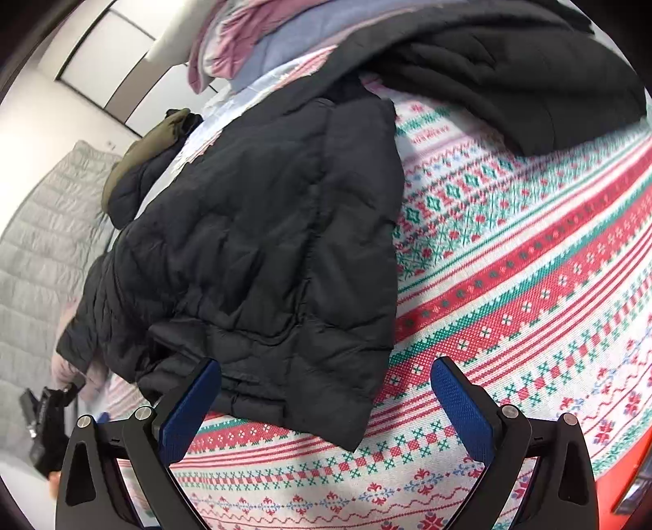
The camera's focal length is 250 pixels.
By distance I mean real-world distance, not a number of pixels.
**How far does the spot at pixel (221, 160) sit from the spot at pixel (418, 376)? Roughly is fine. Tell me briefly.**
About 215 mm, straight-line.

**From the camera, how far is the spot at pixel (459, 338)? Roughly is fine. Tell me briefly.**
About 132 mm.

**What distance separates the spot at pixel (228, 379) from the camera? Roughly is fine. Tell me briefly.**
Depth: 190 mm.

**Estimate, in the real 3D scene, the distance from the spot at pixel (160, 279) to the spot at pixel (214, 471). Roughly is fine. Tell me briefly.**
Roughly 198 mm.

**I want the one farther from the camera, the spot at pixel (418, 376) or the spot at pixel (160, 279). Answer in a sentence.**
The spot at pixel (160, 279) lies farther out.

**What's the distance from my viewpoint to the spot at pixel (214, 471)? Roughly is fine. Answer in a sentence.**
Its depth is about 175 mm.

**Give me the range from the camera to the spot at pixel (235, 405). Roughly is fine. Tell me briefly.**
Maybe 179 mm.

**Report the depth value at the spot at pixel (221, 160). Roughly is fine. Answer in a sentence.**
The camera is 175 mm from the spot at pixel (221, 160).

